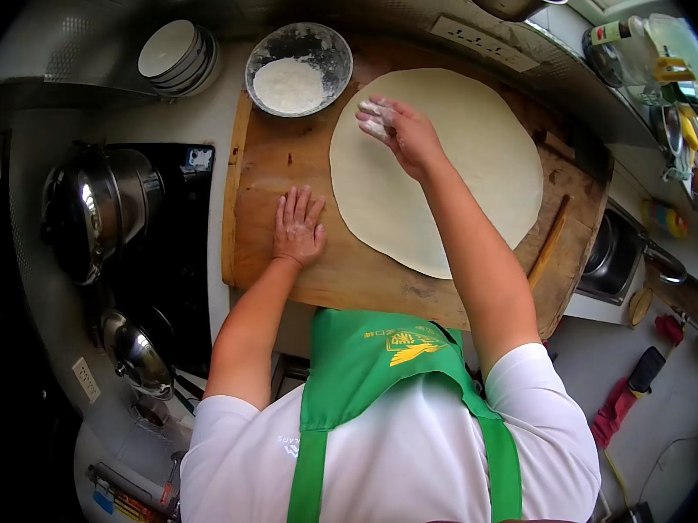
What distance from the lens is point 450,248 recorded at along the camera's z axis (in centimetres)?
36.2

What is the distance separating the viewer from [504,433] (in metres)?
0.178

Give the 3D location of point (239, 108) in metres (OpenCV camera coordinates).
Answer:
(-0.228, -0.317, 0.460)

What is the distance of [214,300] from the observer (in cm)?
69.1

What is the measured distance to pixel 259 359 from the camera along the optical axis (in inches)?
13.64

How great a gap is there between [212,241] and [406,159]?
20.33 inches

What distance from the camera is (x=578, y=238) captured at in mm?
531

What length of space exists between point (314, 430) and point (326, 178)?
1.437 feet

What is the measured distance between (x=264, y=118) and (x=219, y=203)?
9.53 inches

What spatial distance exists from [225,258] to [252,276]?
0.078m

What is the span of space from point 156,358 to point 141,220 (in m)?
0.378

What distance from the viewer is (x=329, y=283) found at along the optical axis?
59.3 centimetres

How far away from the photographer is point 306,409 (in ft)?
0.848

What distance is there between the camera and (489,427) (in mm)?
192

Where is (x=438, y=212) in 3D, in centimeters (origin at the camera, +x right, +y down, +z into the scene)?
(12.6, -7.0, 36.2)

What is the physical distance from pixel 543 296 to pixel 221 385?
2.478 ft

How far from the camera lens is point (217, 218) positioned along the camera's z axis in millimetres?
608

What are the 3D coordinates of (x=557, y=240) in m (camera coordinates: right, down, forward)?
(0.514, -0.050, 0.515)
